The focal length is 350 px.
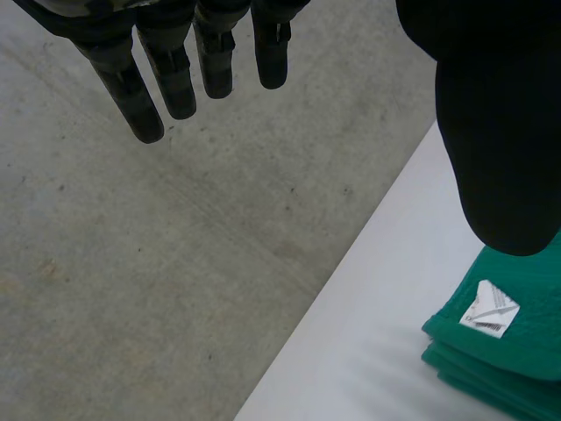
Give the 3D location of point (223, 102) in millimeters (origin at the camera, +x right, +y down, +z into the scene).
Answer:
(-118, -225, 694)

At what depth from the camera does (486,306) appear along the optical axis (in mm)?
292

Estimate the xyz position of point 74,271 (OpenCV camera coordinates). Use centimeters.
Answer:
(-35.1, 9.9, 58.0)

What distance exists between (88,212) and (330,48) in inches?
23.93

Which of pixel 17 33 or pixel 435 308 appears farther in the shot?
pixel 17 33

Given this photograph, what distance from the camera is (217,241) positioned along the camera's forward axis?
649 mm

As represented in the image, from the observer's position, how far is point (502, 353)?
24.8 centimetres

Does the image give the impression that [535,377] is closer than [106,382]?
Yes

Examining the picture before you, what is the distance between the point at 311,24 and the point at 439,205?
20.64 inches

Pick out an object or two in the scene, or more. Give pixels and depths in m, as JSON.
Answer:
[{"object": "tag", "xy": [490, 309], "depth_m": 0.285}, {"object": "towel", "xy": [508, 360], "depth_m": 0.240}]

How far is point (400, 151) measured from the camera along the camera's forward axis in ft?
2.565

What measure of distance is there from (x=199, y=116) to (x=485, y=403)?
624mm

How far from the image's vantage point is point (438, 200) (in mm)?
508

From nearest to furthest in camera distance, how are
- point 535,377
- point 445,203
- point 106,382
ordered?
point 535,377 < point 445,203 < point 106,382

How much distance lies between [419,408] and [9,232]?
0.644 metres

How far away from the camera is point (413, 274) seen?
1.402 feet

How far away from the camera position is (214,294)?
0.632 meters

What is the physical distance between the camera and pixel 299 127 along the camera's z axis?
727mm
